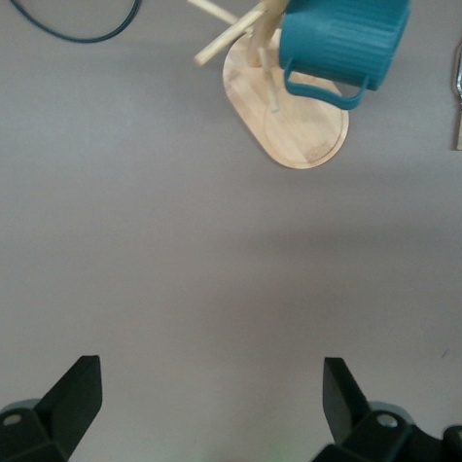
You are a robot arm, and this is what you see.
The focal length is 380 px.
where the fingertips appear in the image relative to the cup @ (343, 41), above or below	below
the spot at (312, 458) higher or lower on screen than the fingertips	lower
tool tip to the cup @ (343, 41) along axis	7 inches
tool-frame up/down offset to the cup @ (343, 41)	up: 9 inches
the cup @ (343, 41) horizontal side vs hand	right
